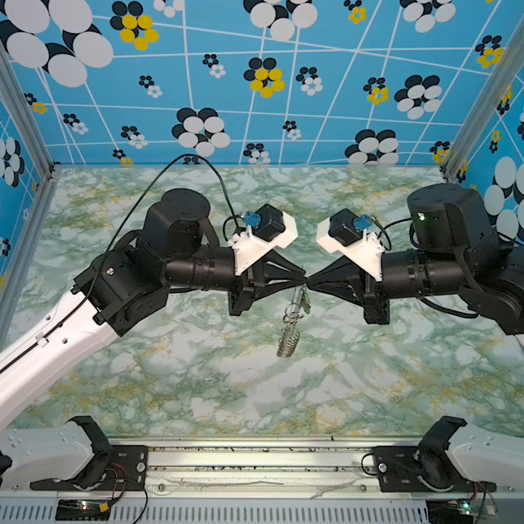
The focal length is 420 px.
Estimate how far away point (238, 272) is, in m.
0.51
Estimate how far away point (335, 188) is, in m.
1.18
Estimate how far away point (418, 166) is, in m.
1.23
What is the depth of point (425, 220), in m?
0.46
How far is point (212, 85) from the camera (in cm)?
106.1
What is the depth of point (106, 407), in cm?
81.7
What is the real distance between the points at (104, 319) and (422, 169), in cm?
107.7
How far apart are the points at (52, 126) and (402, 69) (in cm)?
91.8
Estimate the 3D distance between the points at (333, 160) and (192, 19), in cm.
58.1
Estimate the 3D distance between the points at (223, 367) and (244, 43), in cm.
72.0
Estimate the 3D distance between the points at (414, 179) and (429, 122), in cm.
16.1
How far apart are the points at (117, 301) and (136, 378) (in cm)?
48.5
